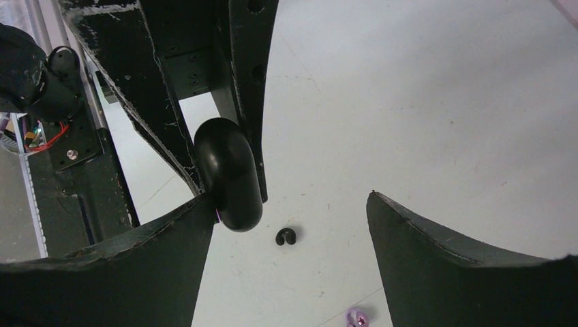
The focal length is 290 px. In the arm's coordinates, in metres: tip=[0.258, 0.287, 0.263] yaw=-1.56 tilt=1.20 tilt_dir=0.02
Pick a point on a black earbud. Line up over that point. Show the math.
Black earbud: pixel (285, 235)
Spot straight below the gripper: (299, 235)
Offset right in the image ≈ -0.017 m
Offset up in the image ≈ -0.001 m
Image right, in the arm's axes = (cos(yaw), sin(yaw)) = (cos(-1.56), sin(-1.56)) = (0.011, -1.000)
Image up, in the arm's axes = (-sin(yaw), cos(yaw)) = (1.000, 0.011)
Move = offset right × image right + offset up × image up = -0.017 × (0.011, -1.000) + (-0.001) × (1.000, 0.011) = (-0.001, 0.017) m
Goal = tip + move = (0.258, 0.287) + (-0.001, 0.017) = (0.257, 0.304) m
Length of the move = √((-0.001)² + 0.017²) = 0.017 m
Already lined up (within 0.02 m)? 0.017 < 0.02, so yes
